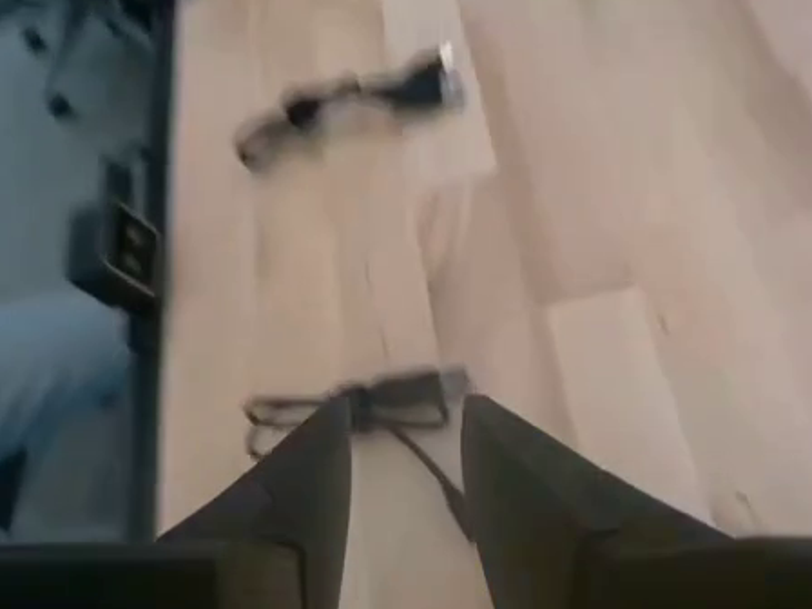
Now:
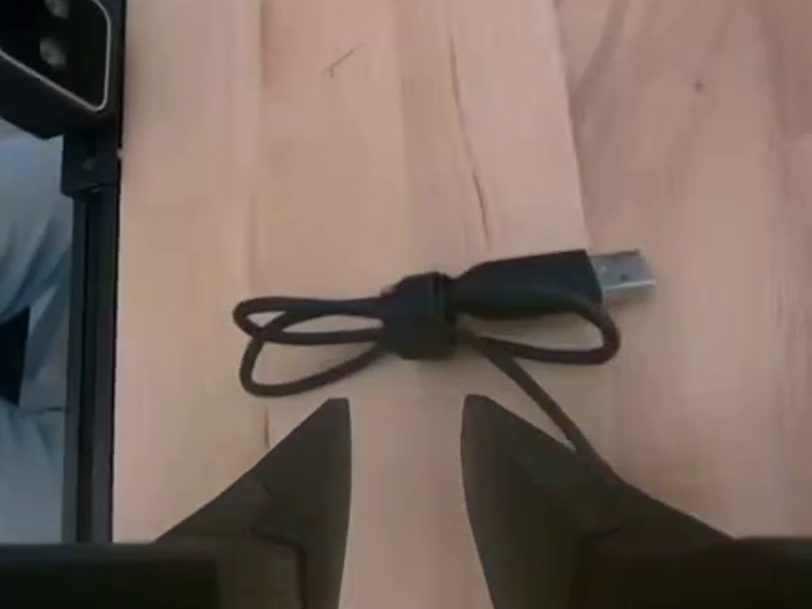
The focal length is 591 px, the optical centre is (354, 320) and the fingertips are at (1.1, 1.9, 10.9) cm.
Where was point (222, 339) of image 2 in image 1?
[230, 425]
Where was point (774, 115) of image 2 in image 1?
[527, 294]
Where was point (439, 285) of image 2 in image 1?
[359, 386]
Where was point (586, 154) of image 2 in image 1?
[437, 315]
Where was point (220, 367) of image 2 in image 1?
[228, 440]
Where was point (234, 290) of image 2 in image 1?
[241, 394]
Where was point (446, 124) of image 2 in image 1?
[363, 297]
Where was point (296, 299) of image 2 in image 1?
[279, 397]
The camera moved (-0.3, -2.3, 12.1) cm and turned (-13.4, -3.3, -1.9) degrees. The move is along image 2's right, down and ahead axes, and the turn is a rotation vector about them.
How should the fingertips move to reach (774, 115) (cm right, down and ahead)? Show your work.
Match in image 1: (527, 294)
Lens distortion: small
Corrected for the turn = (527, 294) rotated by (13.4, 3.3, 1.9) degrees = (575, 156)
Shift in x = 575 − 774 = -199 px
Pixels from centre = 575 − 354 = 221 px
Depth = (focal length × move right − pixels from centre × move ahead) ÷ shift = (591 × (-0.3) − 221 × 12.1) ÷ (-199) = (-177.3 − 2674.1) ÷ (-199) = -2851.4 ÷ (-199) = 14.3 cm
Right of the camera = (x − centre x) × depth ÷ focal length = (774 − 354) × 14.3 ÷ 591 = 10.2 cm
Down from the camera = (y − centre y) × depth ÷ focal length = (115 − 320) × 14.3 ÷ 591 = -5.0 cm
From the fingertips = (right, down, depth) − fingertips = (10.2, -5.0, 14.3) − (1.1, 1.9, 10.9) = (9.1, -6.9, 3.4) cm
Would closing now pinch that exact spot? no
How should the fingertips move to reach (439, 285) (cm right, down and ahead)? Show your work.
Match in image 1: (359, 386)
Lens distortion: small
Corrected for the turn = (359, 386) rotated by (13.4, 3.3, 1.9) degrees = (393, 248)
Shift in x = 393 − 439 = -46 px
Pixels from centre = 393 − 354 = 39 px
Depth = (focal length × move right − pixels from centre × move ahead) ÷ shift = (591 × (-0.3) − 39 × 12.1) ÷ (-46) = (-177.3 − 471.9) ÷ (-46) = -649.2 ÷ (-46) = 14.1 cm
Right of the camera = (x − centre x) × depth ÷ focal length = (439 − 354) × 14.1 ÷ 591 = 2.0 cm
Down from the camera = (y − centre y) × depth ÷ focal length = (285 − 320) × 14.1 ÷ 591 = -0.8 cm
From the fingertips = (right, down, depth) − fingertips = (2.0, -0.8, 14.1) − (1.1, 1.9, 10.9) = (0.9, -2.7, 3.2) cm
Would closing now pinch that exact spot? no
